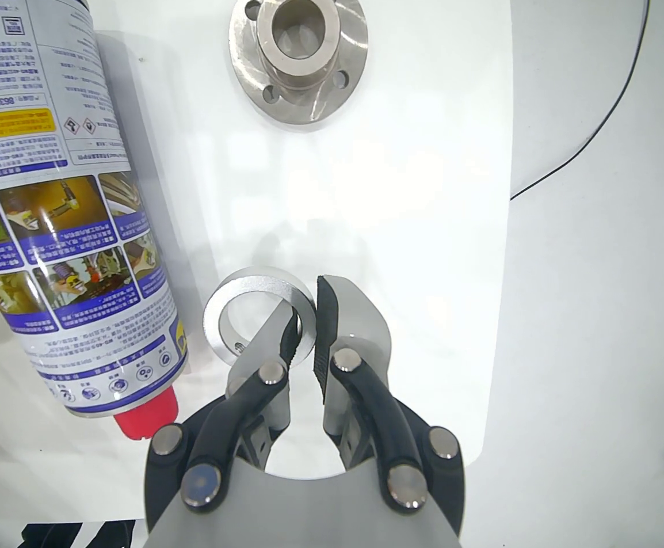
From the camera's point of view, which is nearer: the surface at (371, 322) or the red cap at pixel (145, 418)? Answer: surface at (371, 322)
Which is closer: the surface at (156, 486), the surface at (194, 126)? Answer: surface at (156, 486)
How far back from the lens is the surface at (50, 32)? [cm] Number only. Answer: 7.6
Depth to the surface at (519, 97), please. [cm] Number only. Answer: 61.1
Looking at this photo, what's the depth of the surface at (214, 216)? [cm] Number only. Answer: 14.9
Quick one: depth of the surface at (521, 114)? [cm] Number only. Answer: 62.5
